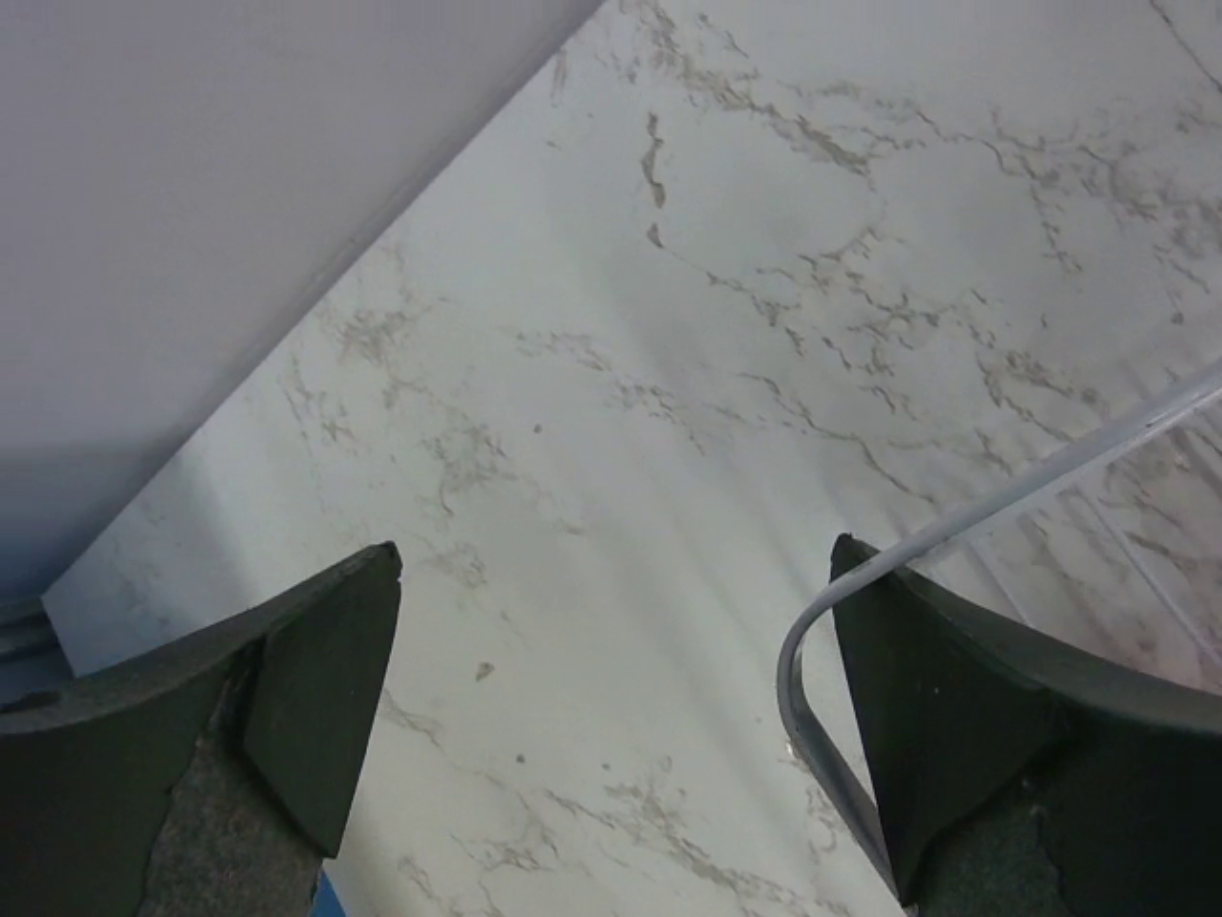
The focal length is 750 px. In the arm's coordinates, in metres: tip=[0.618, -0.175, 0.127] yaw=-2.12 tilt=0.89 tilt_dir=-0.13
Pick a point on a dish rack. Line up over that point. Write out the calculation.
Dish rack: pixel (1156, 419)
Going straight down, the gripper lands at: (764, 492)
Offset right in the image ≈ 0.105 m
Offset up in the image ≈ 0.024 m
Image right, in the arm's axes = (cos(yaw), sin(yaw)) = (cos(-2.12), sin(-2.12)) = (-0.522, -0.853)
Image up, in the arm's axes = (-sin(yaw), cos(yaw)) = (0.853, -0.522)
Move = offset right × image right + offset up × image up = 0.105 × (-0.522, -0.853) + 0.024 × (0.853, -0.522) = (-0.034, -0.102) m
Target = tip + move = (0.618, -0.175) + (-0.034, -0.102) = (0.584, -0.277) m
Distance to move = √((-0.034)² + (-0.102)²) = 0.108 m
Lined up already (within 0.02 m)? 0.108 ≥ 0.02, so no
